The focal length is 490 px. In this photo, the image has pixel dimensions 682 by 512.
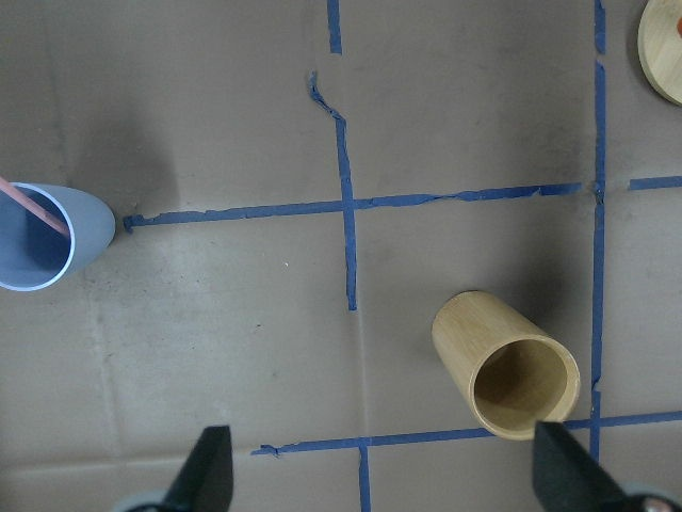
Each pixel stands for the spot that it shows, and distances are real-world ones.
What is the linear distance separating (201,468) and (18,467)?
504 millimetres

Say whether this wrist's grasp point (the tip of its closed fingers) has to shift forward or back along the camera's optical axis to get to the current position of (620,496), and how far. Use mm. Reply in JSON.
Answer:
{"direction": "back", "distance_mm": 49}

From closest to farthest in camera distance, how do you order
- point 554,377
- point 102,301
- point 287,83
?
1. point 554,377
2. point 287,83
3. point 102,301

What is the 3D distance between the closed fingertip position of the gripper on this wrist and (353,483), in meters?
0.386

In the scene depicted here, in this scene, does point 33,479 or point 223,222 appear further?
point 33,479

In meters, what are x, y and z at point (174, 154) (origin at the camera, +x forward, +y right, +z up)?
(0.444, -0.156, 0.089)

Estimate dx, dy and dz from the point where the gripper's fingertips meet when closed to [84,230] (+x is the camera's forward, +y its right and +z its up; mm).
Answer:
(210, -208, 76)

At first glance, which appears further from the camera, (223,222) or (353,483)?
(353,483)

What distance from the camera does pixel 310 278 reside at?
46.6 centimetres

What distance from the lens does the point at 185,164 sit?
1.463 feet

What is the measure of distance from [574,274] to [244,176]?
32.6 centimetres

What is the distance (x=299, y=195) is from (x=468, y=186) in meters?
0.156

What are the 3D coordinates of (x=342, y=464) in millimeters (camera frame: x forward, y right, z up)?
(499, -5, -215)

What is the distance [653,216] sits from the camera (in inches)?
18.30

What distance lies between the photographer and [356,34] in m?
0.431

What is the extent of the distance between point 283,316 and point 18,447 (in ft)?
0.982

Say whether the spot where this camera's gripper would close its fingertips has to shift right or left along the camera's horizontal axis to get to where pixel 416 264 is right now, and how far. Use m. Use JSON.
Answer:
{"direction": "right", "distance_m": 0.054}

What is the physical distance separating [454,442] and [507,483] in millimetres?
75

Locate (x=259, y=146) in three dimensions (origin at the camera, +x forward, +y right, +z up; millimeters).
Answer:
(445, -79, 96)

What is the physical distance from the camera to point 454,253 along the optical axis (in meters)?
0.466

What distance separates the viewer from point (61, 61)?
429mm

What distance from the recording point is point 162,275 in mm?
462

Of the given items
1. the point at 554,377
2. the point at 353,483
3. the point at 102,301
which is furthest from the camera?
the point at 353,483

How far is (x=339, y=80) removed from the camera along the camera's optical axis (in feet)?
1.434

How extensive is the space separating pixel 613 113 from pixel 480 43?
13.9 cm

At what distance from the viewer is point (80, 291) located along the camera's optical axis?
46.3cm

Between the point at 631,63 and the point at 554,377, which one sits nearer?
the point at 554,377
